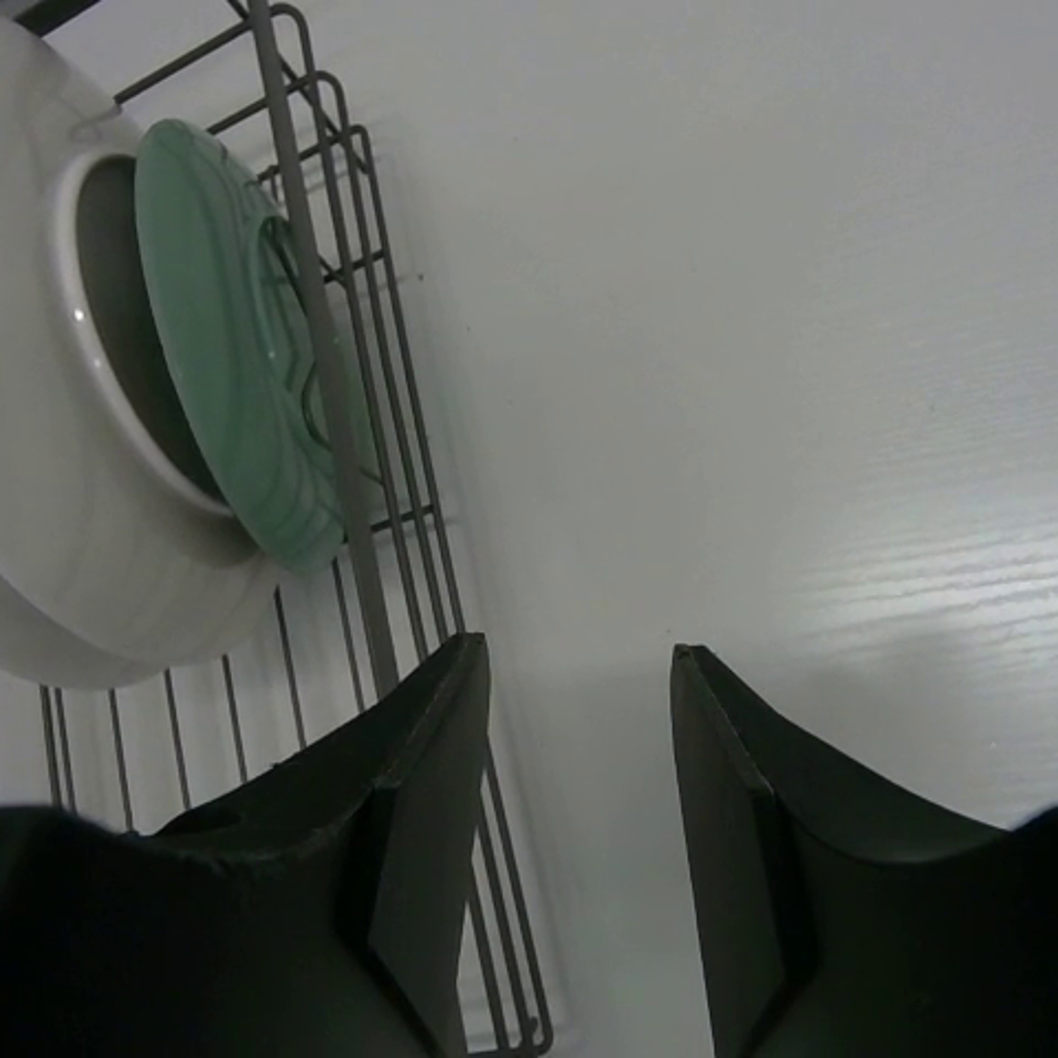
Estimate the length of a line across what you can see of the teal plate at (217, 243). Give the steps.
True size ≈ 13.6 cm
Edge pixels: (193, 126), (274, 557)
Size in pixels = √((274 - 193)² + (557 - 126)²) = 439 px
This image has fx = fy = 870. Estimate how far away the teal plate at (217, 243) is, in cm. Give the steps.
Depth = focal length × true size / size in pixels = 870 × 13.6 / 439 = 27.0 cm
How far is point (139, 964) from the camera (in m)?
0.043
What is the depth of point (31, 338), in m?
0.210
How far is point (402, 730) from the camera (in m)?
0.101
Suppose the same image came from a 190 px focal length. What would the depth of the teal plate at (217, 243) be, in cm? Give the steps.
Depth = focal length × true size / size in pixels = 190 × 13.6 / 439 = 5.9 cm
